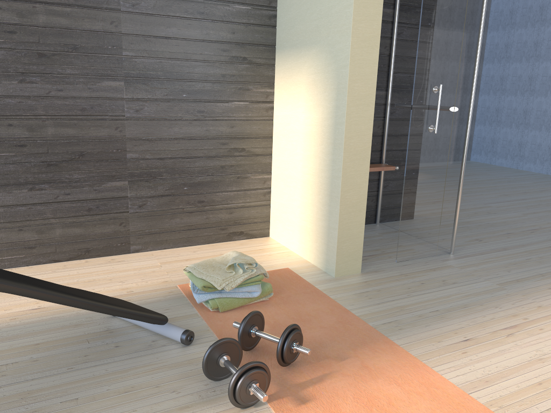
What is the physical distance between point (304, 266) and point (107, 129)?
150cm

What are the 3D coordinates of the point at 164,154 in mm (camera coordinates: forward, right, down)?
(3141, -728, -342)

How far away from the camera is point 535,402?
1.78 meters

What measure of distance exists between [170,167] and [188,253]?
59 cm

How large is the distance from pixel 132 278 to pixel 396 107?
234 cm

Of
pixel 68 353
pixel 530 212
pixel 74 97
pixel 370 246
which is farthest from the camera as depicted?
pixel 530 212

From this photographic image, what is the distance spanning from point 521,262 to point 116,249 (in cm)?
275

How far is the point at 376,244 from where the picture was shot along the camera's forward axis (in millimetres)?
3566

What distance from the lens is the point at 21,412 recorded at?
1.63 meters

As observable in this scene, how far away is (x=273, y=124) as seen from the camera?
11.3 ft

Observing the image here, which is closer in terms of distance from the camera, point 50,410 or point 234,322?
point 50,410

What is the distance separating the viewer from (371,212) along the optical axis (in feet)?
13.3

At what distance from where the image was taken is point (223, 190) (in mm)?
3392

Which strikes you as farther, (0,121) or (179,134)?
(179,134)

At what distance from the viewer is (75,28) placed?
108 inches

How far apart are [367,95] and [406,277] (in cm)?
113

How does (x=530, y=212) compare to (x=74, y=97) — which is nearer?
(x=74, y=97)

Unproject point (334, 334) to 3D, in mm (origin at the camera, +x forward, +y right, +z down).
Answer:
(2221, 277, 597)

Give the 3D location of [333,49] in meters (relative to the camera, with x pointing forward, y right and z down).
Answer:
(2.72, 0.33, -0.90)

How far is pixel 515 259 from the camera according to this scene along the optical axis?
3.34 m

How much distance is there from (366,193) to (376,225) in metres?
1.28

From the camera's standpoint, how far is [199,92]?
10.3ft

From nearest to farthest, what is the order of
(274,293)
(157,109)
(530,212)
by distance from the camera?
(274,293)
(157,109)
(530,212)
